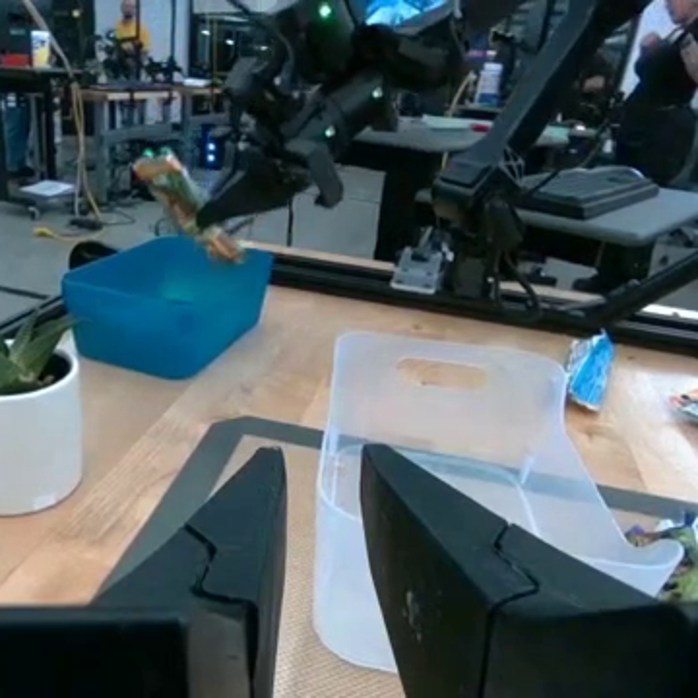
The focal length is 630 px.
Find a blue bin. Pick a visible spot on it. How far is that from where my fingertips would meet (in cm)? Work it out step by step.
Where the fingertips would meet: at (319, 465), depth ≈ 11.0 cm
Blue bin: at (163, 303), depth ≈ 49.7 cm
Forward = object depth - fingertip depth = 49.7 - 11.0 = 38.7 cm
Right of the fingertips ≈ -8.7 cm
Down from the fingertips ≈ -6.0 cm
Total distance = √(forward² + right² + down²) = √(38.7² + (-8.7)² + (-6.0)²) = 40.1 cm
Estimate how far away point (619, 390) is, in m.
0.56
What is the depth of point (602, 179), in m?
1.17
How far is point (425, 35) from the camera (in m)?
0.56
